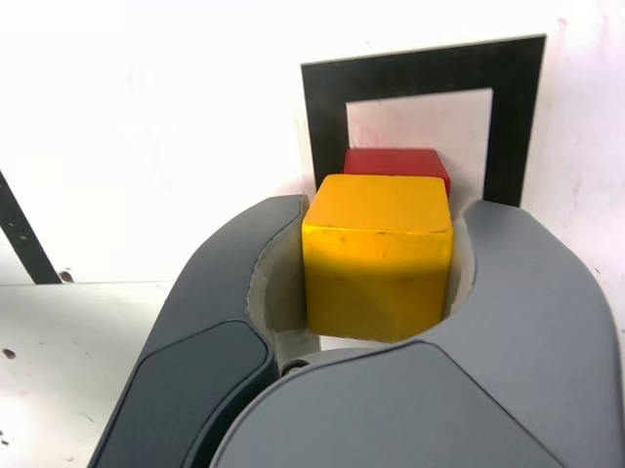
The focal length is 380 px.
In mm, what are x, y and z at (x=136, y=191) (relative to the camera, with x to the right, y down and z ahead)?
(-92, -23, 202)

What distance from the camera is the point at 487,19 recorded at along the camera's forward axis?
148 millimetres

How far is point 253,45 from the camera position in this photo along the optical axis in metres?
0.161

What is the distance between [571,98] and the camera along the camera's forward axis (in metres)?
0.158

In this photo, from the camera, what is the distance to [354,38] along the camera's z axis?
15.6 cm

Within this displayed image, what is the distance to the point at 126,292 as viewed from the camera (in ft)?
0.780

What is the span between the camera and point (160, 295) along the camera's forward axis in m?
0.237

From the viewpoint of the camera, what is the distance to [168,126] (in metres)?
0.183

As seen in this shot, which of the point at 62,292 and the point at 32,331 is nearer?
the point at 62,292

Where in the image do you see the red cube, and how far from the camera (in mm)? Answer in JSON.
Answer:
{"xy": [395, 159], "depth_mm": 162}

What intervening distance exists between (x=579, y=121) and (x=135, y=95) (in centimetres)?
19.9

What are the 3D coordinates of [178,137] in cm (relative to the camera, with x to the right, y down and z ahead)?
(-6.4, -4.7, 18.5)

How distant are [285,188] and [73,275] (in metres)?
0.151

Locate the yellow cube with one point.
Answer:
[378,253]

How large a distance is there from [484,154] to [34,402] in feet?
1.238

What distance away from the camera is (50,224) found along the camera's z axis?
0.719 ft

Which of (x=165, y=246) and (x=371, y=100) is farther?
(x=165, y=246)

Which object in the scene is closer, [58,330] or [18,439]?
[58,330]

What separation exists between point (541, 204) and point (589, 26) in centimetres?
7.5
